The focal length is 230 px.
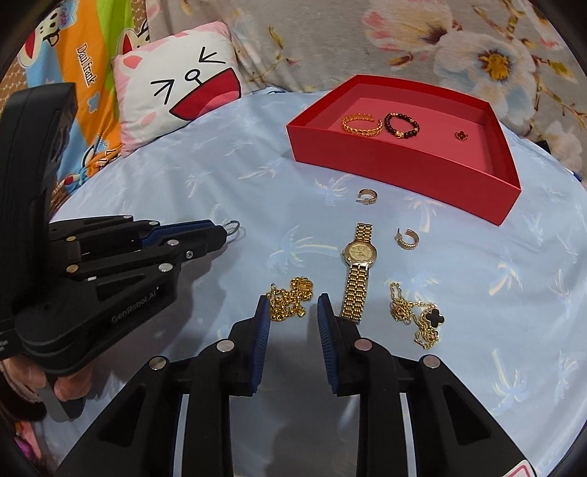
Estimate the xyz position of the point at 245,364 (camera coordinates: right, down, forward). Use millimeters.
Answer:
(-17, 41, 70)

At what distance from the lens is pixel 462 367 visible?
93 millimetres

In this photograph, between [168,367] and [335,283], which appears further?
[335,283]

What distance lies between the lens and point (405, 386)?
6.2 cm

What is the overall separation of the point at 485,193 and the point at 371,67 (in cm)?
39.1

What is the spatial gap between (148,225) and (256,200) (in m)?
0.11

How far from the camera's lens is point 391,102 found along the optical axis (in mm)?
316

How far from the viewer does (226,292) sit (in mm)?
149

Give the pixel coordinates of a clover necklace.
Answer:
(422, 316)

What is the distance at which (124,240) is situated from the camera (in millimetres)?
119

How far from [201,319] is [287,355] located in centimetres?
6.2

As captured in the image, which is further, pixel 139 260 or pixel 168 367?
pixel 139 260

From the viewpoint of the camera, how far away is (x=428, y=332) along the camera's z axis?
11.3 cm

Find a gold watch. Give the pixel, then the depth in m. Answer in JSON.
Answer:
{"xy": [360, 270], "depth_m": 0.144}

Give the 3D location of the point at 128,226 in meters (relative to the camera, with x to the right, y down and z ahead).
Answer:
(-0.110, -0.013, 0.120)

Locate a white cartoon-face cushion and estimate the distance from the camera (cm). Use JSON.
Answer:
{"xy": [176, 88], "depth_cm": 38.2}

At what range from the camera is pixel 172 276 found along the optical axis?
0.309 feet

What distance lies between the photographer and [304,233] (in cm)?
17.6

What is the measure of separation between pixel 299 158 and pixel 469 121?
307mm

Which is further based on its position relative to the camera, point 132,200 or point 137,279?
point 132,200
